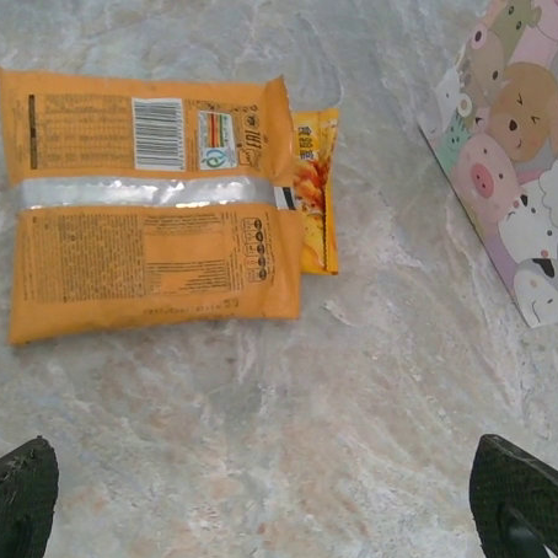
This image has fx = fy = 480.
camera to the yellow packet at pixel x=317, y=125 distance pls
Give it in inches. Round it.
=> 14 inches
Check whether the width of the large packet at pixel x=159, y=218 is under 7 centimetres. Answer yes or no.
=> no
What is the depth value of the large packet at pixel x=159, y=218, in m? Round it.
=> 0.28 metres
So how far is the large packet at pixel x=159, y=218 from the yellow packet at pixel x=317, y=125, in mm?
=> 150 millimetres
